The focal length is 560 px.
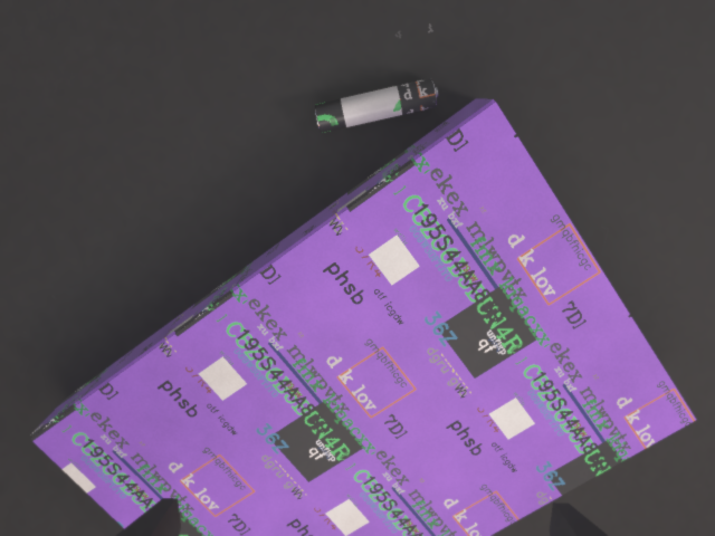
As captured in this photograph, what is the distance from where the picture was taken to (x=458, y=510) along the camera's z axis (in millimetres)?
231

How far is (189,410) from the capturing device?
217 mm

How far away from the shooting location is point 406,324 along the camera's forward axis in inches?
8.10

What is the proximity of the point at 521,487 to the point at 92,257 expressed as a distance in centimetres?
20.0

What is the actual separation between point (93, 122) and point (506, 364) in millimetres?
183

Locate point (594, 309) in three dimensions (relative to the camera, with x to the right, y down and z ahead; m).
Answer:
(0.087, 0.015, 0.204)

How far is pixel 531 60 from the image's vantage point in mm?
206

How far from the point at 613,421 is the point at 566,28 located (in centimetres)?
15.0

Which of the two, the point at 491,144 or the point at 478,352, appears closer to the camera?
the point at 491,144

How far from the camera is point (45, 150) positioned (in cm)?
21.7

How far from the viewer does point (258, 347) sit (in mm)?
209

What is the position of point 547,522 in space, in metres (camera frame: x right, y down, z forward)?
(0.092, 0.123, 0.269)

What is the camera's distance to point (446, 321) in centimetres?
20.5

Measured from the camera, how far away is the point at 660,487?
262 mm

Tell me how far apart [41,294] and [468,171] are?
0.598 feet

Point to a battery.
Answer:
(377, 105)

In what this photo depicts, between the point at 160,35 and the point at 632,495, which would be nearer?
the point at 160,35

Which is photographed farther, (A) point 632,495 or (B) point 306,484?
(A) point 632,495

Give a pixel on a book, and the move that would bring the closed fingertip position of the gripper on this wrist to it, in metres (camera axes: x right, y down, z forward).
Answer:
(383, 366), offset (0.009, -0.010, 0.104)
